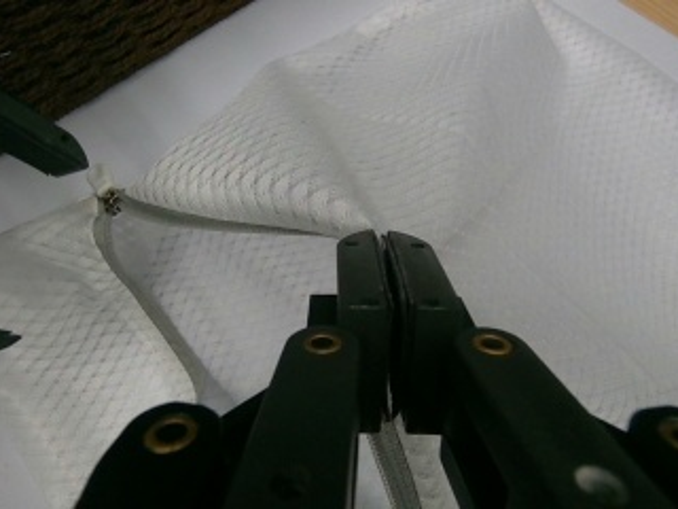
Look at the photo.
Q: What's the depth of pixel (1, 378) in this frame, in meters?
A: 0.213
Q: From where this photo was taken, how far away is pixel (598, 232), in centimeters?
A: 24.6
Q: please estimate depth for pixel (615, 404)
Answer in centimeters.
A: 21.5
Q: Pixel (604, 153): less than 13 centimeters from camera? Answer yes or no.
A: No
